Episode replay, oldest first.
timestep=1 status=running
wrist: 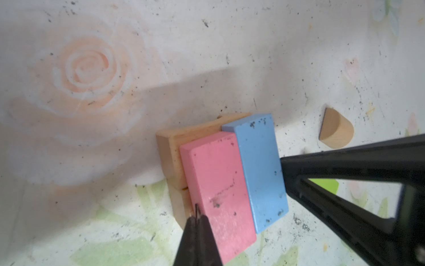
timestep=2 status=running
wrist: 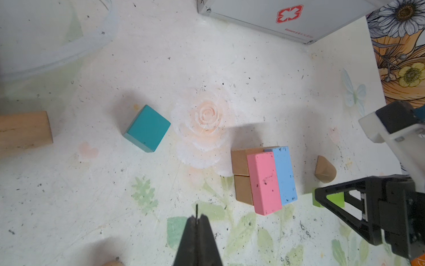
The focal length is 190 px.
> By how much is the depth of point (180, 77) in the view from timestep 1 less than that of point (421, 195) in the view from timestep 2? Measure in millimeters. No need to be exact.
82
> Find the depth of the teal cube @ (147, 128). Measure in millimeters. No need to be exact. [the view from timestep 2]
171
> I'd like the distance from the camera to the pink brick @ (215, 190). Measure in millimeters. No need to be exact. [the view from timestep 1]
100
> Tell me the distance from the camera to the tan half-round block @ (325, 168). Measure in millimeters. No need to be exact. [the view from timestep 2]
335
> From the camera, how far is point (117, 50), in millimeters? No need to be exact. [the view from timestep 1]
112
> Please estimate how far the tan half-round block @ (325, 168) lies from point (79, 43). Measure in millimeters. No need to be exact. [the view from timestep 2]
377
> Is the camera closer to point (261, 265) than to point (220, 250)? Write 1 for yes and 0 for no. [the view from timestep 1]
0
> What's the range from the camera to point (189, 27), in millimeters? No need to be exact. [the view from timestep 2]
242
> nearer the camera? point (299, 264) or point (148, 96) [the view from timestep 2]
point (148, 96)
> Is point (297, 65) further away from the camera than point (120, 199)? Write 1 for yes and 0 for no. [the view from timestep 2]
1
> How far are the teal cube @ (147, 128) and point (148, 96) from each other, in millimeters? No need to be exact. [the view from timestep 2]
49
